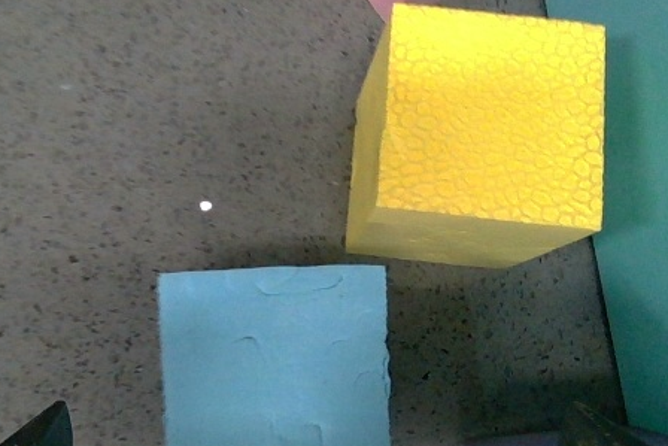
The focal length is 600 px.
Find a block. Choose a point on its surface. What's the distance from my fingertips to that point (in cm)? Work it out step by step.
Where the fingertips would meet: pixel (302, 418), depth ≈ 10.0 cm
Block: pixel (276, 382), depth ≈ 15.1 cm
Ahead = object depth − fingertip depth = 15.1 − 10.0 = 5.1 cm
Right of the fingertips ≈ -0.3 cm
Down from the fingertips ≈ 0.2 cm
Distance = √(ahead² + right² + down²) = √(5.1² + (-0.3)² + 0.2²) = 5.1 cm
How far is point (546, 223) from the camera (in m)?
0.149
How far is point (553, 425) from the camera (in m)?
0.202
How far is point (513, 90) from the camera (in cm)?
15.2
